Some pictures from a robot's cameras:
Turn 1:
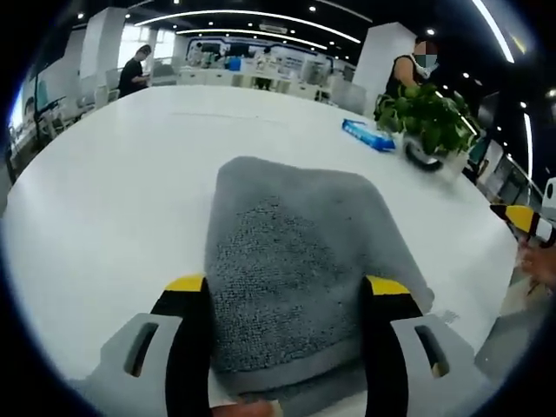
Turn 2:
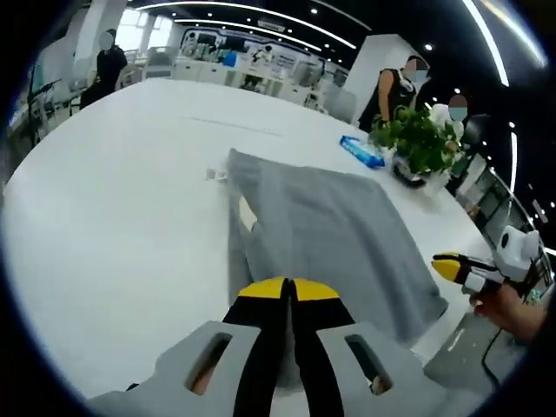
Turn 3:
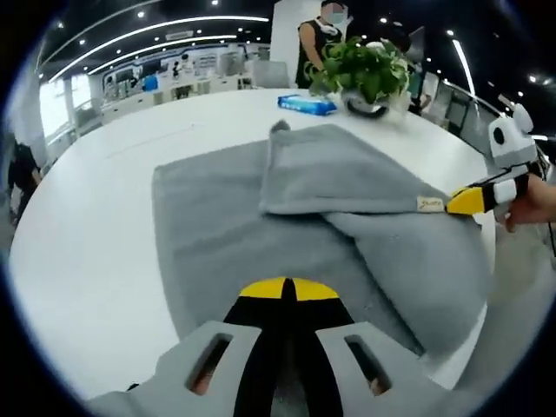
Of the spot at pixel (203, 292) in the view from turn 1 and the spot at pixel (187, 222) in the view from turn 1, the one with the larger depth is the spot at pixel (187, 222) in the view from turn 1.
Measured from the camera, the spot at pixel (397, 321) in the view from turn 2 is 161 millimeters away.
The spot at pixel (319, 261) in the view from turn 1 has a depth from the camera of 112 millimeters.
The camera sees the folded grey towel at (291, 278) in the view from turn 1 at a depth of 102 millimeters.
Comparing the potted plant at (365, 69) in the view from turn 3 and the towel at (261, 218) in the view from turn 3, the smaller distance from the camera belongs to the towel.
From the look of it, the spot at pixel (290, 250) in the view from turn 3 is 139 millimeters from the camera.
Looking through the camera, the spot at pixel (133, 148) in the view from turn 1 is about 218 millimeters away.
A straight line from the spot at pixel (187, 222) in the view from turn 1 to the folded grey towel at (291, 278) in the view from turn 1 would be 108 millimeters long.
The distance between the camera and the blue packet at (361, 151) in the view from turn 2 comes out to 562 millimeters.
